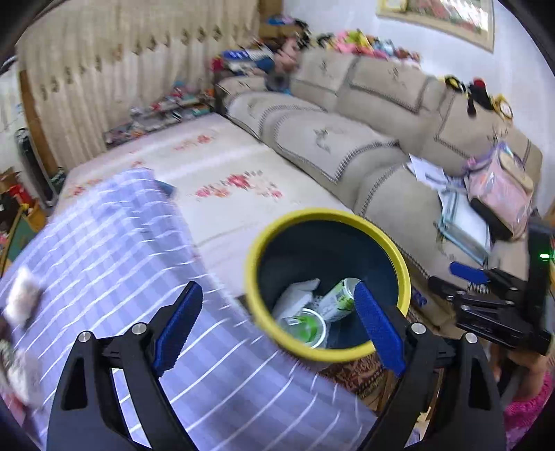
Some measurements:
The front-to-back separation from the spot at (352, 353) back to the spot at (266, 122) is 1.13 meters.
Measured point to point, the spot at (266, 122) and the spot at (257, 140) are 0.23 meters apart.
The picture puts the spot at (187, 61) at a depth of 1.75 meters.
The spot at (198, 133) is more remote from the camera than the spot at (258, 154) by 0.27 meters.
